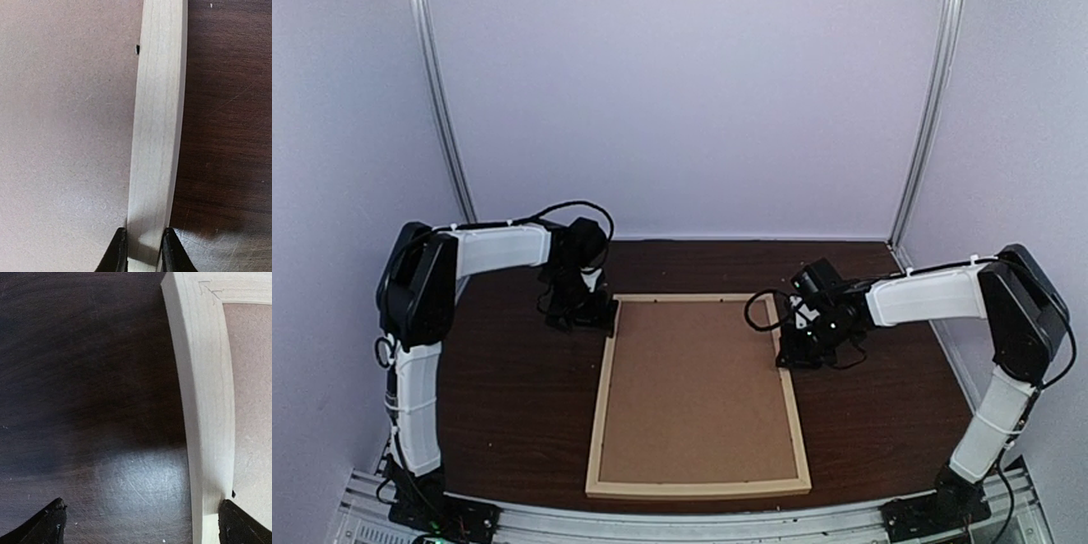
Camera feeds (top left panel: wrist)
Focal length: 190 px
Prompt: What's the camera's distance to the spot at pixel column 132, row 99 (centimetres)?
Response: 10.5

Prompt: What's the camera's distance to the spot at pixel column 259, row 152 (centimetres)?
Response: 8.6

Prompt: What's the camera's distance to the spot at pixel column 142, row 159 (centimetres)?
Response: 8.2

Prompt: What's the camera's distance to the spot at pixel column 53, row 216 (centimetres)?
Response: 13.4

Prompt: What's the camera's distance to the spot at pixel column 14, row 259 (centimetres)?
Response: 17.2

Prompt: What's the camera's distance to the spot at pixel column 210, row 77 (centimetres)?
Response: 9.1

